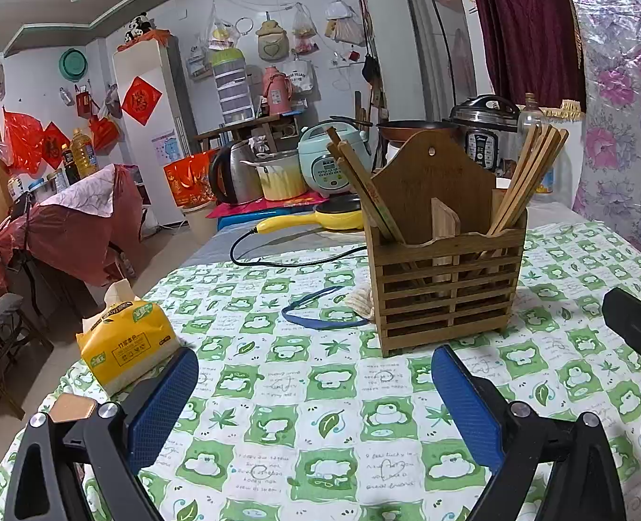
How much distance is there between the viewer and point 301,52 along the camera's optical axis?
1873 mm

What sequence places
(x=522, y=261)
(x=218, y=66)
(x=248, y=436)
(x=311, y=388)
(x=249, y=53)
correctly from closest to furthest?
(x=248, y=436) → (x=311, y=388) → (x=522, y=261) → (x=218, y=66) → (x=249, y=53)

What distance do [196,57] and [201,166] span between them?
1.134 meters

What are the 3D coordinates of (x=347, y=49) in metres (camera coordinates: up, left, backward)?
(1.666, -0.216, -1.840)

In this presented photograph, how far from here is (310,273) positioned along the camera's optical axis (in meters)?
0.448

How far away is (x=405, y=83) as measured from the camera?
1818mm

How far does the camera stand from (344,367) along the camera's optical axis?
0.261 m

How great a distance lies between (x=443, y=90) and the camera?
1836 mm

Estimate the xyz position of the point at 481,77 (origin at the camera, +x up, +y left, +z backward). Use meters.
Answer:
(0.793, -0.696, -0.921)

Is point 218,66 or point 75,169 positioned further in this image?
point 218,66

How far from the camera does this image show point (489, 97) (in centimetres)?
71.8

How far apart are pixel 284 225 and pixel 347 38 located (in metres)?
2.044

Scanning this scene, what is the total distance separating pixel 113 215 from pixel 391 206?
68.46 inches

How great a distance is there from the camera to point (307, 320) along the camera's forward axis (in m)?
0.330

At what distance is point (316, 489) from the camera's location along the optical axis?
0.154 meters

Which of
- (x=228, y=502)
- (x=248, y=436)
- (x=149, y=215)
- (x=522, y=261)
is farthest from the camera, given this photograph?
(x=149, y=215)

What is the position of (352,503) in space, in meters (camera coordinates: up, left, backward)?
(-0.159, -0.022, -0.140)

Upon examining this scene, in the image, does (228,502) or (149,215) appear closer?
(228,502)

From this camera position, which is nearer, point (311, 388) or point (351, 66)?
point (311, 388)

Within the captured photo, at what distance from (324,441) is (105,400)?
252 mm

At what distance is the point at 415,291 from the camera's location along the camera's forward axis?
0.772 feet

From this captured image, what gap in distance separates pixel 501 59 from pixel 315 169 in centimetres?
81.0

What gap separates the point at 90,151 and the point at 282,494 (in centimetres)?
191.2
